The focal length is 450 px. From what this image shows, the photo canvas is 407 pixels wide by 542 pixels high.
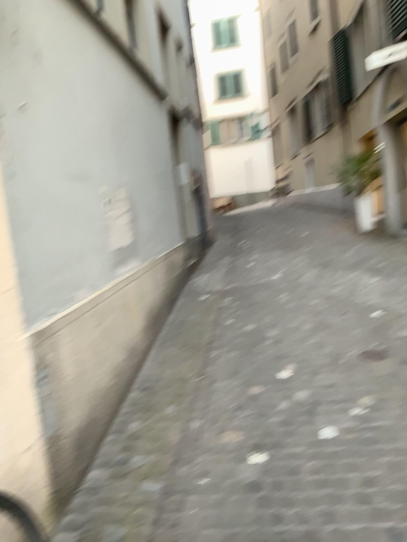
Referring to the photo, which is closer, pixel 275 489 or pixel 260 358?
pixel 275 489

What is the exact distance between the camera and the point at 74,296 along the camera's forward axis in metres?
2.33

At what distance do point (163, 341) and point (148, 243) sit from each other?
872mm

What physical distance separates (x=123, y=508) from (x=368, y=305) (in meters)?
3.08

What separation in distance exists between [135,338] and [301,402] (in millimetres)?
1274

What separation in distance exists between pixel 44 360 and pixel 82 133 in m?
1.36

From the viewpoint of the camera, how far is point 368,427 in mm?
2383

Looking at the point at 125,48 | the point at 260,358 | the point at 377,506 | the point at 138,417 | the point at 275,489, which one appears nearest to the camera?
the point at 377,506

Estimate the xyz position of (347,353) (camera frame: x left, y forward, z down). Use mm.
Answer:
(-1049, 3318, 617)

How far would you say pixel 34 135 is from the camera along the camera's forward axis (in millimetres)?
2023

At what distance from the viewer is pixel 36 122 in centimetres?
206

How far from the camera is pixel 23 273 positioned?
1.81 meters

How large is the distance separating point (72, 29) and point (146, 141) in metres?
1.68

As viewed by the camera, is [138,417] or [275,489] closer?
[275,489]

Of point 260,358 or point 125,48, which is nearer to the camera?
point 260,358

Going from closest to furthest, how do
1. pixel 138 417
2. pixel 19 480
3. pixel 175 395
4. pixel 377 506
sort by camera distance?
pixel 19 480 < pixel 377 506 < pixel 138 417 < pixel 175 395

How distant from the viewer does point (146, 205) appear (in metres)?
4.09

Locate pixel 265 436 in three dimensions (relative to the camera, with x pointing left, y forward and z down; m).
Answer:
(-0.32, 2.42, 0.89)

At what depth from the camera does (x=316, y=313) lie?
13.9 feet

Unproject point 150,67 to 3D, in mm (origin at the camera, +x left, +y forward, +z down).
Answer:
(579, 4879, -2172)

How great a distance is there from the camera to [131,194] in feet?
11.8

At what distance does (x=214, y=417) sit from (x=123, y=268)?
1.22 metres

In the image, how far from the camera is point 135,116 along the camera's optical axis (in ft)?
12.9
